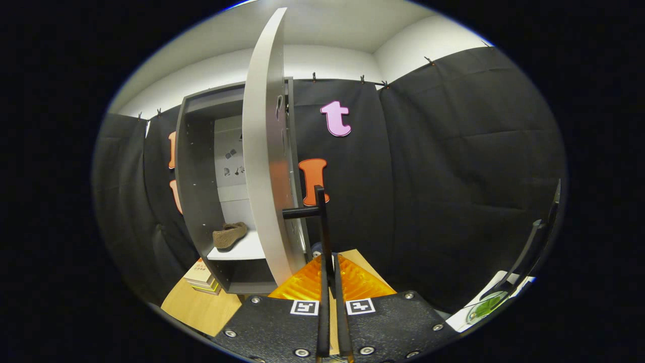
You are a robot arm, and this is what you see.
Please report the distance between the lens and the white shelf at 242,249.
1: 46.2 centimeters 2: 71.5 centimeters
1
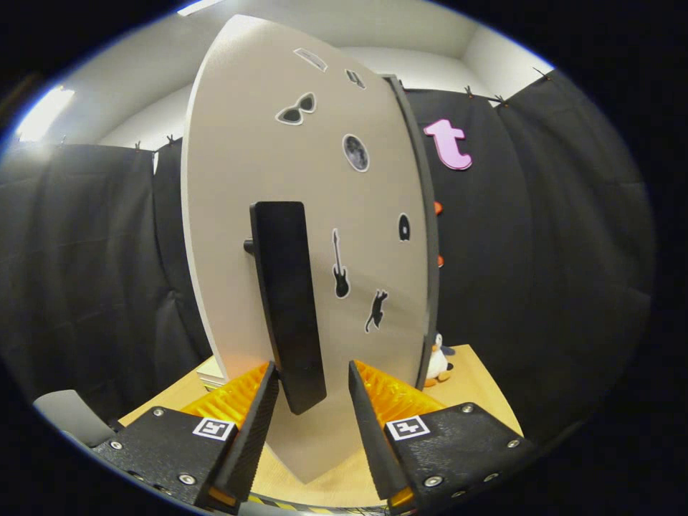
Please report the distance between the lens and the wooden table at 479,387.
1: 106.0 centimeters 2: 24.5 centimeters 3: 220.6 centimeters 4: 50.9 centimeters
4
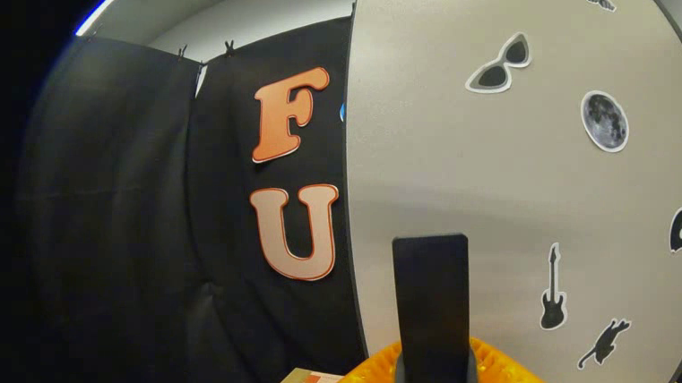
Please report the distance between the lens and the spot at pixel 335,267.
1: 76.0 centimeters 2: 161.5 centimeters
1
